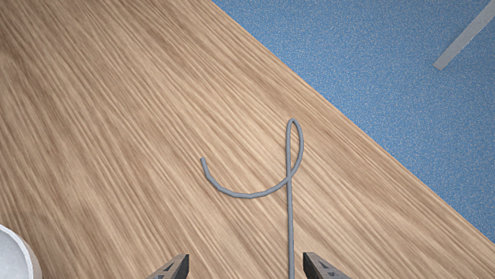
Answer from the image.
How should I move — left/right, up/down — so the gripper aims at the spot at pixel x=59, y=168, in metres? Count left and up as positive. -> [0.219, 0.031]
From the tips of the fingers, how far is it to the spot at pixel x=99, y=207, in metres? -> 0.220
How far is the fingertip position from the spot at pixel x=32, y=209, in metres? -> 0.272
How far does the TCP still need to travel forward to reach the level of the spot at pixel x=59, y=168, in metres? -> 0.168
